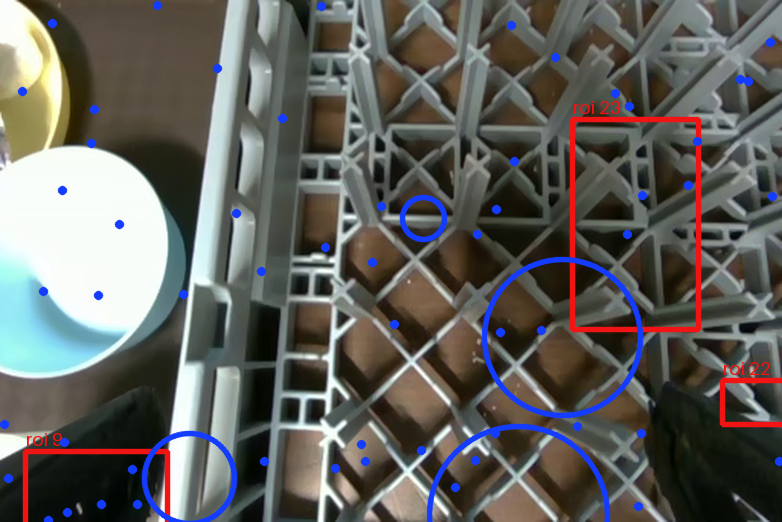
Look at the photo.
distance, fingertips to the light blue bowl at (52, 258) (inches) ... 11
